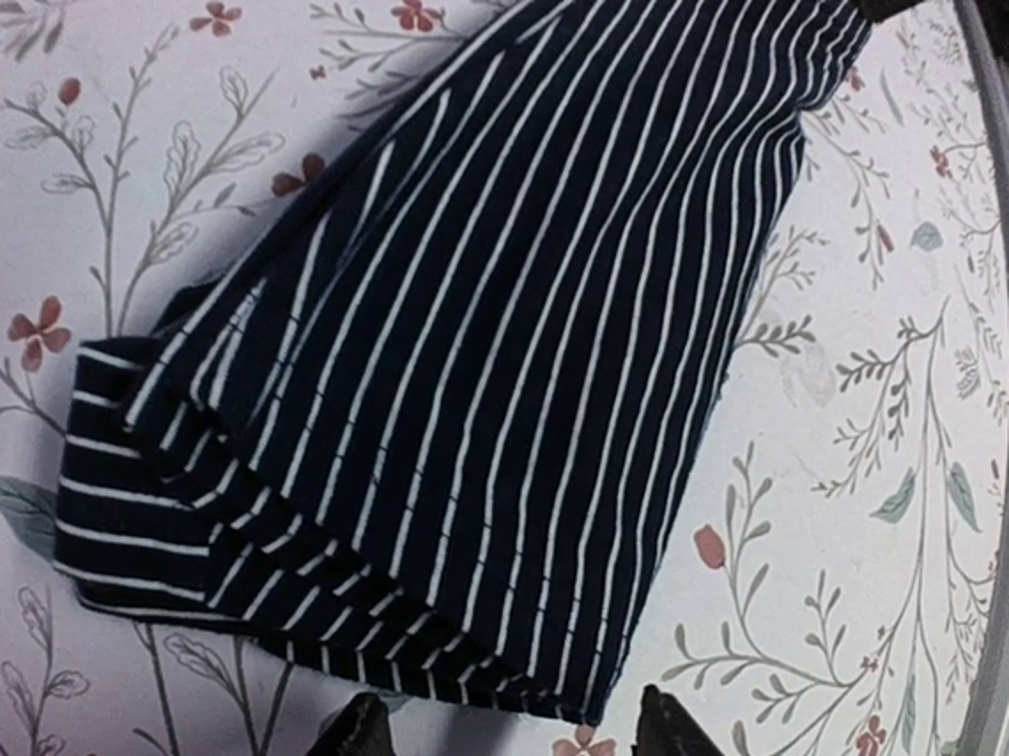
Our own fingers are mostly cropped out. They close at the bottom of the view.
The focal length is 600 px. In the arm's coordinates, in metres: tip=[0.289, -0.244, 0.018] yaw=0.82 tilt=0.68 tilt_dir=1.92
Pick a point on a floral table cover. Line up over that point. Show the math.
Floral table cover: at (135, 133)
Spot straight below the gripper: (506, 712)
Error right in the picture: about -0.078 m
Error up in the picture: about 0.112 m
Picture right, in the arm's axes = (cos(yaw), sin(yaw)) = (cos(0.82), sin(0.82)) = (0.682, 0.731)
Picture up, in the arm's axes = (-sin(yaw), cos(yaw)) = (-0.731, 0.682)
Move = error right * picture right + error up * picture up = -0.078 * (0.682, 0.731) + 0.112 * (-0.731, 0.682) = (-0.135, 0.019) m
Target = tip + move = (0.289, -0.244) + (-0.135, 0.019) = (0.154, -0.225) m
Length of the move = sqrt((-0.135)^2 + 0.019^2) = 0.136 m
Already lined up (within 0.02 m)? 0.136 >= 0.02, so no
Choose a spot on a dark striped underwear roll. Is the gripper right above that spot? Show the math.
Dark striped underwear roll: at (395, 452)
Spot straight below the gripper: (506, 712)
Error right in the picture: about -0.020 m
Error up in the picture: about 0.045 m
Picture right, in the arm's axes = (cos(yaw), sin(yaw)) = (cos(0.82), sin(0.82)) = (0.682, 0.731)
Picture up, in the arm's axes = (-sin(yaw), cos(yaw)) = (-0.731, 0.682)
Move = error right * picture right + error up * picture up = -0.020 * (0.682, 0.731) + 0.045 * (-0.731, 0.682) = (-0.047, 0.016) m
Target = tip + move = (0.289, -0.244) + (-0.047, 0.016) = (0.242, -0.228) m
Length of the move = sqrt((-0.047)^2 + 0.016^2) = 0.050 m
Lined up (within 0.02 m)? 0.050 >= 0.02, so no
